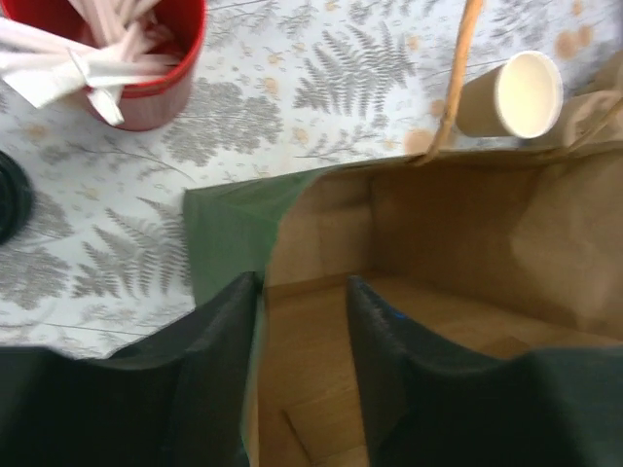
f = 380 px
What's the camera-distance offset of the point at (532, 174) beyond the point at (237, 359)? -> 13.6cm.
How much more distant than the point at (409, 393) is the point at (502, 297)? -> 20.9cm.
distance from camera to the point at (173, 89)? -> 25.4cm.
